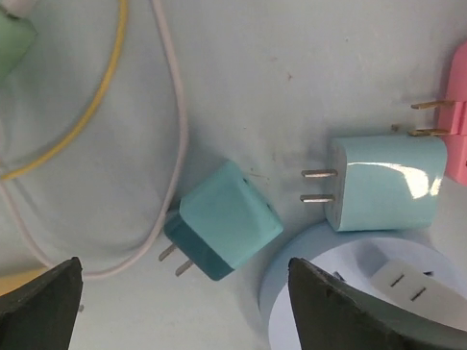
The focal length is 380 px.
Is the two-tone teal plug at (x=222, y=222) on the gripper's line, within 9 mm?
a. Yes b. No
b.
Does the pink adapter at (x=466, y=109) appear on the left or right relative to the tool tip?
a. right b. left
a.
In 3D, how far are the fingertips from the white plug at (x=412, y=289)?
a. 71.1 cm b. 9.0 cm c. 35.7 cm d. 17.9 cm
b.
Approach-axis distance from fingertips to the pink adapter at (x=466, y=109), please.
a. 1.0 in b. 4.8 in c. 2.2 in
c.
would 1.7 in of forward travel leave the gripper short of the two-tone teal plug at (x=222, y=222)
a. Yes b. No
b.
